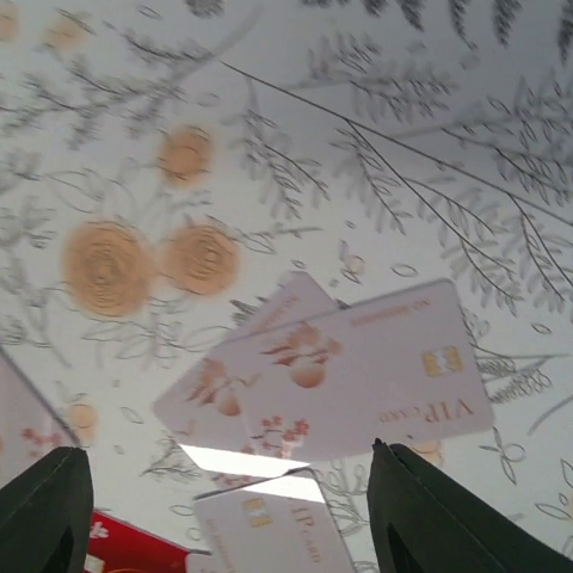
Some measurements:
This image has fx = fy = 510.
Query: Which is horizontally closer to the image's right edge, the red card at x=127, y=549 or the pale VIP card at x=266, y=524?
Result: The pale VIP card
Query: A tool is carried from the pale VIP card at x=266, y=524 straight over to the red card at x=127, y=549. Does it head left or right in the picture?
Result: Left
